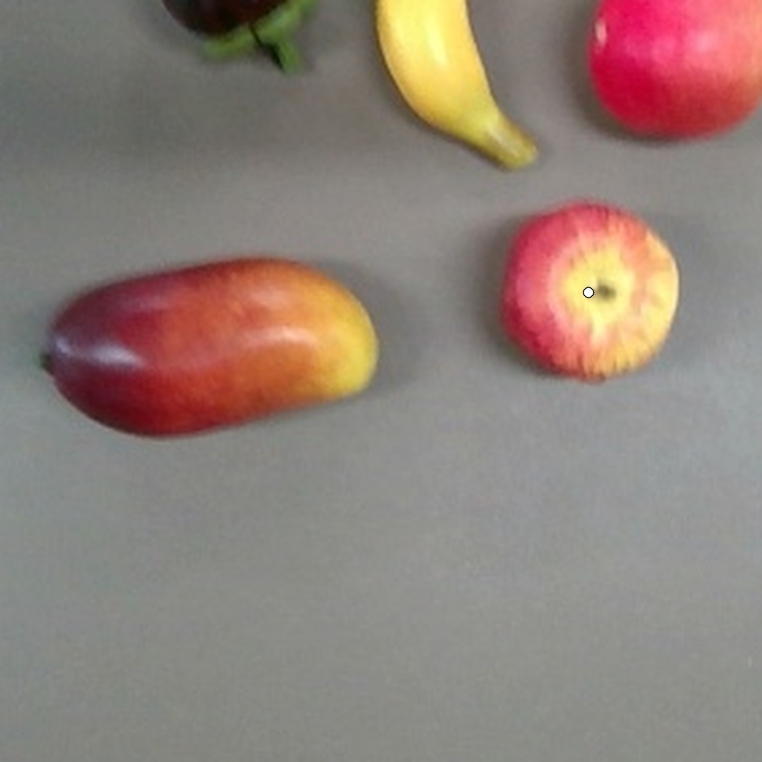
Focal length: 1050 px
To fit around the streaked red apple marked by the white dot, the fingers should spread 6.7 cm.
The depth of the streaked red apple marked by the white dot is 39.4 cm.
